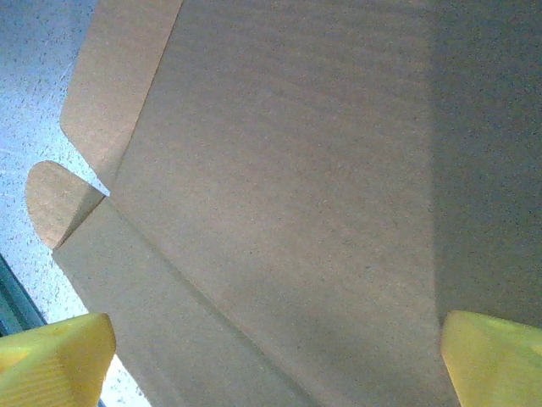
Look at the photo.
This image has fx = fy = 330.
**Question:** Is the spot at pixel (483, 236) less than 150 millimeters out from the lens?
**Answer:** yep

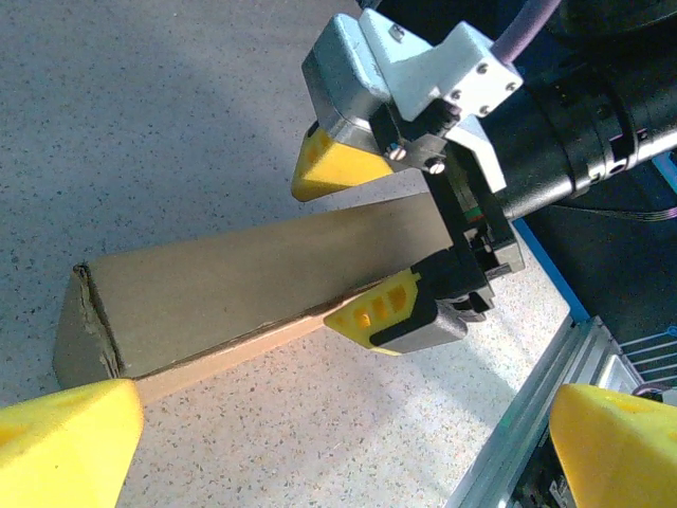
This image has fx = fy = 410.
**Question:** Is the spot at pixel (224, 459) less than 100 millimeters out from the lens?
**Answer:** nope

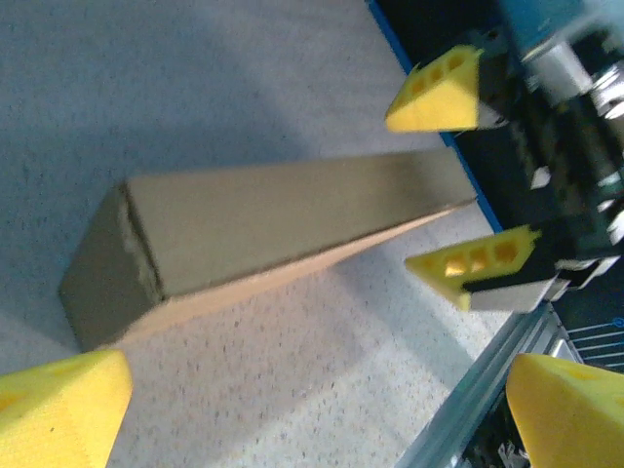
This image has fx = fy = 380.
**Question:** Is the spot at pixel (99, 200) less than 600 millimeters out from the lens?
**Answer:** yep

